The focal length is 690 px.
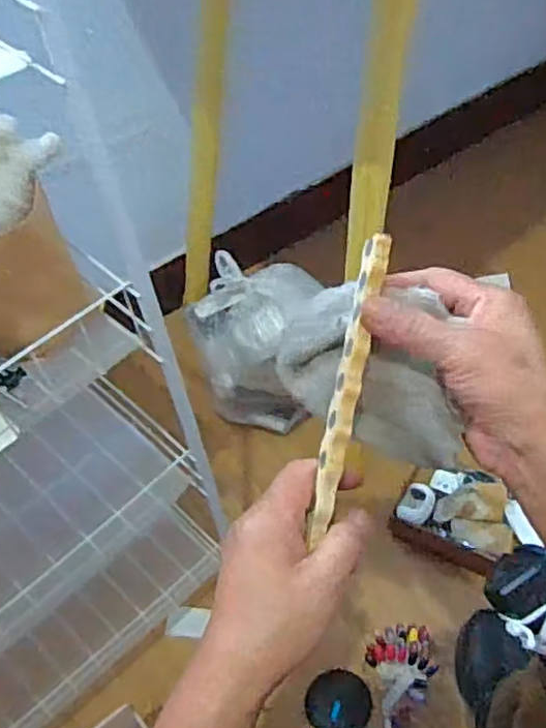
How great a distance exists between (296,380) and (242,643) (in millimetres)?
161

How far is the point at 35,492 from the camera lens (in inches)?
28.90

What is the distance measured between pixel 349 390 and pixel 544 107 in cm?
138.8

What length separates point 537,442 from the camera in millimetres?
332

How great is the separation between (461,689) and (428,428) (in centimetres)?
59.1

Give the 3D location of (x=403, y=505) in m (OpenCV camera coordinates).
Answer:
(0.176, 0.190, 0.905)

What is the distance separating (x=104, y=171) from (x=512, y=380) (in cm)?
85.5

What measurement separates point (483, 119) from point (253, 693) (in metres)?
1.460

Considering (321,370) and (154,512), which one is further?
(154,512)

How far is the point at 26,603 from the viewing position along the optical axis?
0.630 metres

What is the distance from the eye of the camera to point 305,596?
12.55 inches

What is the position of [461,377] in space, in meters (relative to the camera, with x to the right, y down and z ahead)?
(0.096, 0.008, 0.347)

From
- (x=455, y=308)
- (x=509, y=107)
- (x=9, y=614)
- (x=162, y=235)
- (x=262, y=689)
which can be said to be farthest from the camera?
(x=509, y=107)

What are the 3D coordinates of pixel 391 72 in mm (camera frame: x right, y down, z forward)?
(109, -259, 668)

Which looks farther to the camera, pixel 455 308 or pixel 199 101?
pixel 199 101

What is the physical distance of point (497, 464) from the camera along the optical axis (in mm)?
356

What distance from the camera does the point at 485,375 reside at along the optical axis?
0.342m

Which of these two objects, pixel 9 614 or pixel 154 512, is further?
pixel 154 512

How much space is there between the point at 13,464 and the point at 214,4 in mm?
565

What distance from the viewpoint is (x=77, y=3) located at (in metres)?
0.912

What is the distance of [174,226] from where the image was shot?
3.765 feet

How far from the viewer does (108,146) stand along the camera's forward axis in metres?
1.047

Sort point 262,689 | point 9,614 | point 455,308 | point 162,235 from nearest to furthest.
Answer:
point 262,689
point 455,308
point 9,614
point 162,235
